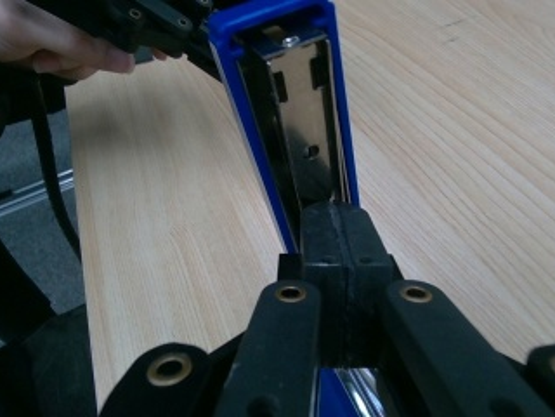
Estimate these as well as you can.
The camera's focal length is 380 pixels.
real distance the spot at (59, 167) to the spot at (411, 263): 133.2 centimetres.
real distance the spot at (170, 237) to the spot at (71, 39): 11.1 centimetres.
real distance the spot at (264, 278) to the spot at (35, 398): 18.2 centimetres.
